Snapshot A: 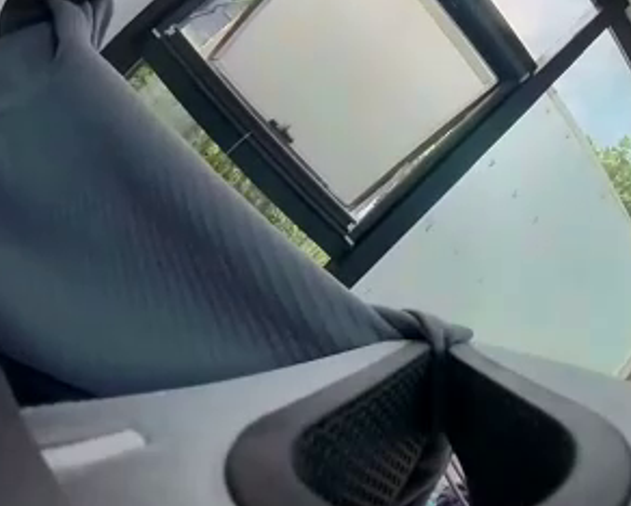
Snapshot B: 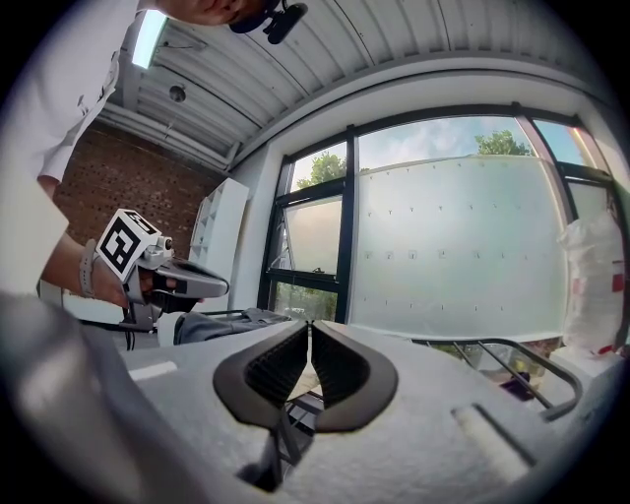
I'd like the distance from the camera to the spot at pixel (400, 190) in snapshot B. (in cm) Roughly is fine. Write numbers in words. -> one hundred centimetres
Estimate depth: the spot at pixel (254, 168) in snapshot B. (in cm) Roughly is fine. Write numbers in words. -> one hundred sixty-four centimetres
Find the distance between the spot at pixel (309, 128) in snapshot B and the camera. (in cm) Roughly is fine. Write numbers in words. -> one hundred thirty-four centimetres
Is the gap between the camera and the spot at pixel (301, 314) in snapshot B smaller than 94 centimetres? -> no
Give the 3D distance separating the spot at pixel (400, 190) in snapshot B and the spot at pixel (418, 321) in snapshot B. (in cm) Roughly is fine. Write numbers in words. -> ninety-two centimetres
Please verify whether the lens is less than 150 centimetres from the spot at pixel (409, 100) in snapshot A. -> yes
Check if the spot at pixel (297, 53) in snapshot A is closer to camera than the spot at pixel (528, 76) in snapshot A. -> no
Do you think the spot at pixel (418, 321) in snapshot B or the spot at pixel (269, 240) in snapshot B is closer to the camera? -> the spot at pixel (418, 321) in snapshot B
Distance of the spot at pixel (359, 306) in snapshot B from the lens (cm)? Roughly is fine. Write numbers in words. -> ninety-eight centimetres
